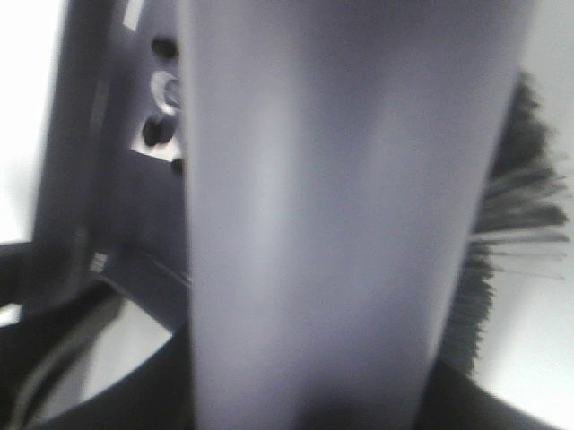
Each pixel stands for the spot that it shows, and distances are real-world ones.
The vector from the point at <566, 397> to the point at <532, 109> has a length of 8cm.
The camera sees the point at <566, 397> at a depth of 13cm.
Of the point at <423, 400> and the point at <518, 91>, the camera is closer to the point at <423, 400>.
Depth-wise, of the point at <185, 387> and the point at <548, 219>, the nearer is the point at <185, 387>.
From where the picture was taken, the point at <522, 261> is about 13cm away.
